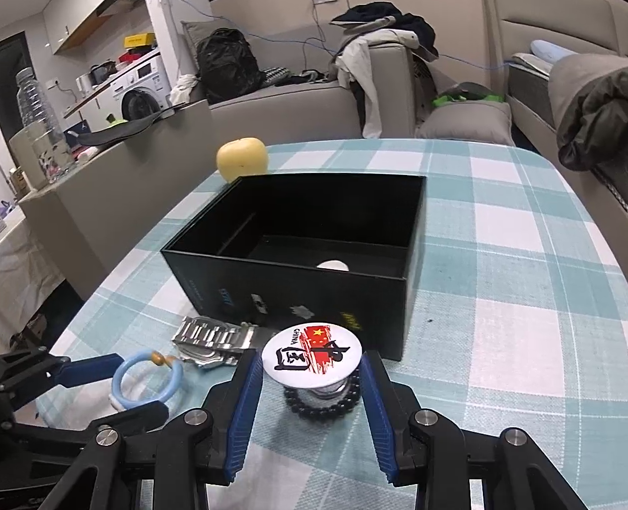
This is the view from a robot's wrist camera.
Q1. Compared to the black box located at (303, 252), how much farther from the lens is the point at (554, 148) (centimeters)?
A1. 48.8

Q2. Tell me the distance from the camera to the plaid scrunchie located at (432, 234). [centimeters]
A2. not in frame

